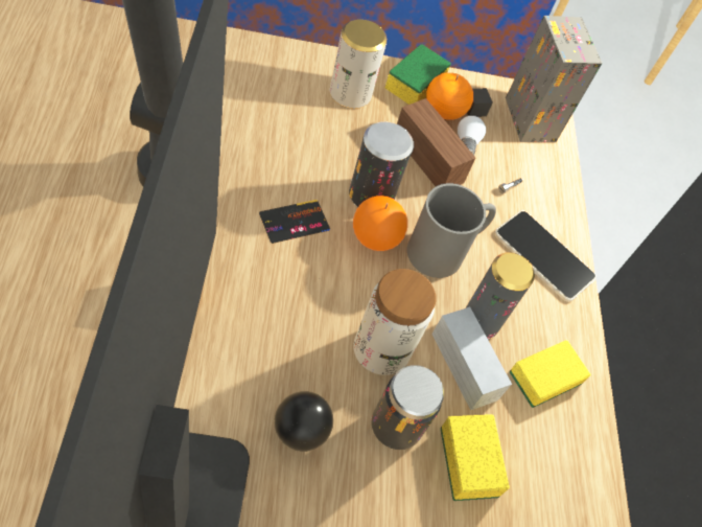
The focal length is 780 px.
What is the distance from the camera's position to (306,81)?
3.978 ft

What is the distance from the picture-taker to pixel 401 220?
3.347ft

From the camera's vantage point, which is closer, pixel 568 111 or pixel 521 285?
pixel 521 285

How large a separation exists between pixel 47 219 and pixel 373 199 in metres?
0.416

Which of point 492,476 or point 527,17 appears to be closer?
point 492,476

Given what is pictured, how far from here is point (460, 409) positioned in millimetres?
954

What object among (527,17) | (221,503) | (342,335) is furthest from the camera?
(527,17)

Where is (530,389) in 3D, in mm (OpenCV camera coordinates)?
(222, 156, 961)

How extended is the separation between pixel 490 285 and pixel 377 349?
0.155 metres

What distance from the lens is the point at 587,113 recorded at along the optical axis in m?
2.499

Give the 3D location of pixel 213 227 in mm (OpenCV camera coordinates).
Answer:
(-144, -38, 825)

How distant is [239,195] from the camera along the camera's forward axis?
1.072m

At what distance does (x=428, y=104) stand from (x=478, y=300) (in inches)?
13.45

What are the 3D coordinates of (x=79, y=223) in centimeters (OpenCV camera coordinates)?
(-34.5, -5.1, 100.4)

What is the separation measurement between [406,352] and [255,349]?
7.29 inches

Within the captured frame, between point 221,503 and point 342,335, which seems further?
point 342,335

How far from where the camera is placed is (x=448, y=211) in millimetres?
1054

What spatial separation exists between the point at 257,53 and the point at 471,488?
0.738 meters

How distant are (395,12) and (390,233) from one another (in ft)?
2.239

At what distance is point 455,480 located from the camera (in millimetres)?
878

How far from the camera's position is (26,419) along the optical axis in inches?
33.81

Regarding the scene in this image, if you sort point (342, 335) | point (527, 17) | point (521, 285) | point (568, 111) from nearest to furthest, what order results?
point (521, 285)
point (342, 335)
point (568, 111)
point (527, 17)

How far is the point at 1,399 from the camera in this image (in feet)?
2.841
